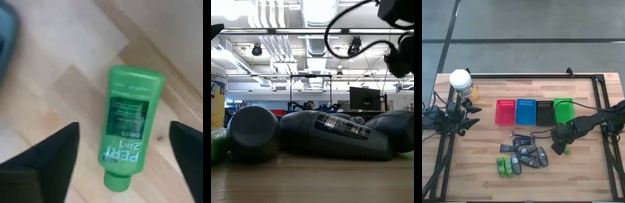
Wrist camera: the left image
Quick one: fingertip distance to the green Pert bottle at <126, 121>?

7 millimeters

